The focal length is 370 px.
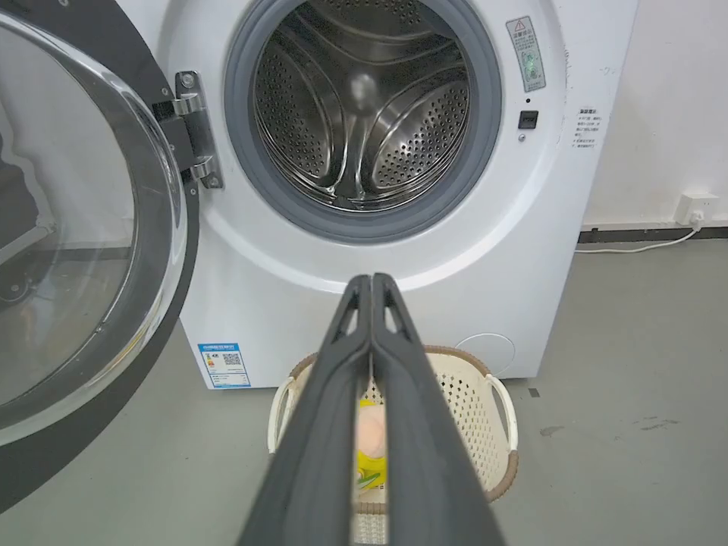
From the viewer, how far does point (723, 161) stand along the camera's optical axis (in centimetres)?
97.7

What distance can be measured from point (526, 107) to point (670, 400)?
0.609 m

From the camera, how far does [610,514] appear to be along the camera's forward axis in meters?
0.500

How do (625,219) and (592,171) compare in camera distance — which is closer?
(592,171)

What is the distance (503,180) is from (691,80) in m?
0.840

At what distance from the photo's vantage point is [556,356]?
29.93 inches

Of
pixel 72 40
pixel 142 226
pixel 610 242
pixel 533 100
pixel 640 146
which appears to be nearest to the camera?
pixel 72 40

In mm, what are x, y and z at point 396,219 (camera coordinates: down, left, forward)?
(-77, -45, 533)

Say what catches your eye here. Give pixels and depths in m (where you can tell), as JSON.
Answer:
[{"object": "basket", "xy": [471, 387], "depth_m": 0.568}, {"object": "plush toy", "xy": [368, 428]}]

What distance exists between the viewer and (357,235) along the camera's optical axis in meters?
0.540

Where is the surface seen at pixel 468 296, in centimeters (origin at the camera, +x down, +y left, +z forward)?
(3.8, -16.1, 57.0)

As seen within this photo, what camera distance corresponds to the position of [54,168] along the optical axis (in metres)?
0.319

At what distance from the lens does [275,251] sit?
0.553 meters

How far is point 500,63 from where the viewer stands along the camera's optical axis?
0.416 meters

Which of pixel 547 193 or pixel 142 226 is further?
pixel 547 193

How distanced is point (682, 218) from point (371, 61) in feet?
3.412

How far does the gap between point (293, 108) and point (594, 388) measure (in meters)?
0.826

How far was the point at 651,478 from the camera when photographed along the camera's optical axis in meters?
0.536
